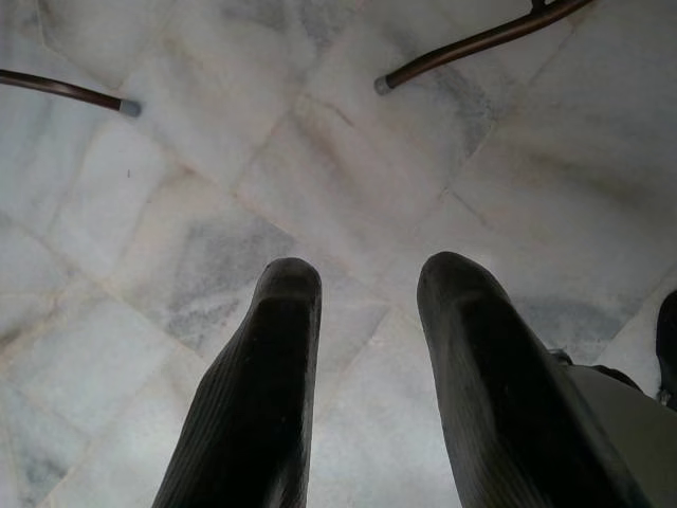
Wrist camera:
Depth to the point at column 529, row 15, please.
50cm.
I'm checking: the point at column 134, row 155 further than 90cm from the camera? True or false?
false
Report the depth value at the point at column 122, row 338.
It's about 72cm away.
For this image, determine the depth of the point at column 138, row 60.
73cm, roughly.
Depth of the point at column 44, row 70 from the viewer?
77cm, roughly.
Estimate depth: the point at column 79, row 241.
Roughly 73cm.
Let me know the depth of the point at column 189, row 194.
The camera is 70cm from the point at column 189, row 194.
